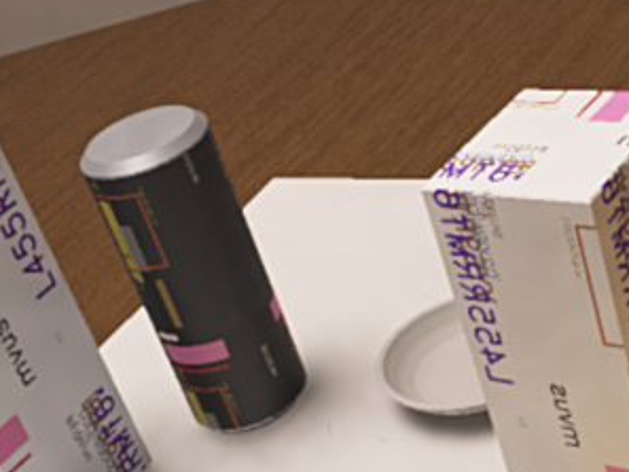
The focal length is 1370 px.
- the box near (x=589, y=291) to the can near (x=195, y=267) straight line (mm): 177
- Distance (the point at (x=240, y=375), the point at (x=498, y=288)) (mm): 153
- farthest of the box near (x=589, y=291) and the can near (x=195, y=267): can
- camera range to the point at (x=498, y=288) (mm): 448
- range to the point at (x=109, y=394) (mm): 563
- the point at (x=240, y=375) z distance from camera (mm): 564
